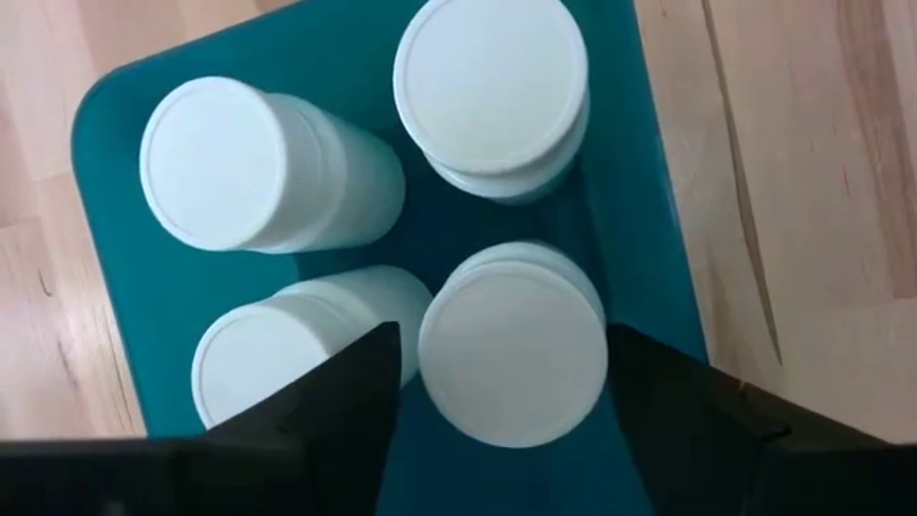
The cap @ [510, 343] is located 1.0 in from the end effector's fingertips.
